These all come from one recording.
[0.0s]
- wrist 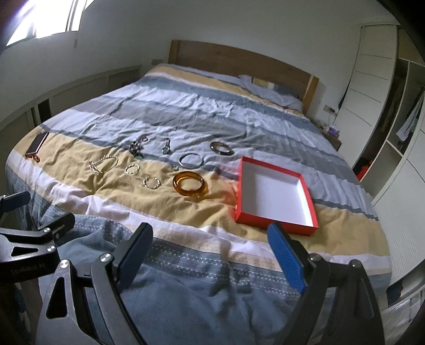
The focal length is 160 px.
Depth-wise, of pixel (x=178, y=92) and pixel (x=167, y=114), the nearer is pixel (x=167, y=114).
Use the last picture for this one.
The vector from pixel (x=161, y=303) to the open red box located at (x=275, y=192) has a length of 39 cm.
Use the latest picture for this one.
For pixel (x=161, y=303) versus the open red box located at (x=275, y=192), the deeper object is the open red box located at (x=275, y=192).
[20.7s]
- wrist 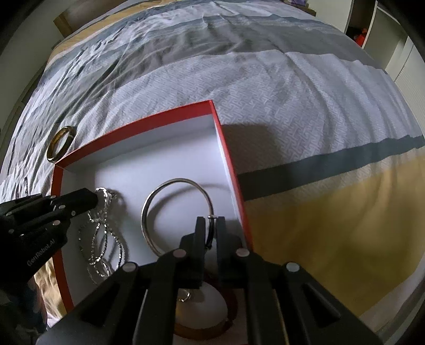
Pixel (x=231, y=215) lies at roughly 13 cm from the camera.
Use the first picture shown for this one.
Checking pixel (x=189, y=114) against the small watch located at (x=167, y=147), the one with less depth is the small watch located at (x=167, y=147).
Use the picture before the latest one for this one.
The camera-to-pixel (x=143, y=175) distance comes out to 37 cm.
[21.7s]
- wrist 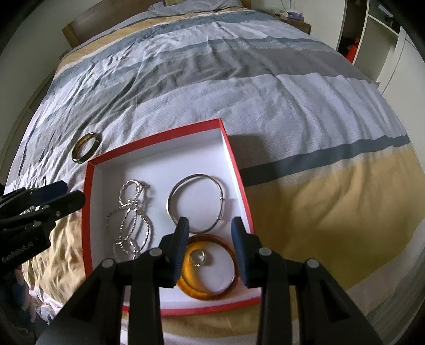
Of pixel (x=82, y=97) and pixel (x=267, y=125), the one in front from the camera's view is pixel (x=267, y=125).
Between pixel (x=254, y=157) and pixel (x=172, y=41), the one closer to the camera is pixel (x=254, y=157).
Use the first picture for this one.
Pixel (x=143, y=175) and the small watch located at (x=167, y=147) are 14 cm apart.
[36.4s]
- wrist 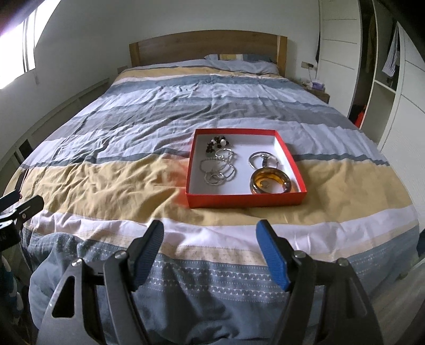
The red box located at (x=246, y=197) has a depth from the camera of 25 cm.
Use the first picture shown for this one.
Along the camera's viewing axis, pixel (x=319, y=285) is 5 cm out.
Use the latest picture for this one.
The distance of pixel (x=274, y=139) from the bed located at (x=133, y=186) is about 35 cm.
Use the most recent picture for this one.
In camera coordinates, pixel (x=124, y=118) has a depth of 57 cm.
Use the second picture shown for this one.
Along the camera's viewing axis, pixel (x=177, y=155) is 15 cm out.
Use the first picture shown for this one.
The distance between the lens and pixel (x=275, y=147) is 63 cm.
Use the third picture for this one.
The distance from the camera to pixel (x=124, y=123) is 26 cm.
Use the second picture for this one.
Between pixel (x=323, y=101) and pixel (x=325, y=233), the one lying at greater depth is pixel (x=323, y=101).
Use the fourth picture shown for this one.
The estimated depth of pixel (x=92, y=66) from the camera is 125 cm.
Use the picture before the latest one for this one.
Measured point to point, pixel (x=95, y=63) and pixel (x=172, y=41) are 51 cm apart.
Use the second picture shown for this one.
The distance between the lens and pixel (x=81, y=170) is 16 cm.
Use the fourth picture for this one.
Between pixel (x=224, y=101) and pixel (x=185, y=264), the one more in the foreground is pixel (x=185, y=264).
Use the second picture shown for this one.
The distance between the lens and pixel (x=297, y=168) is 13 cm.
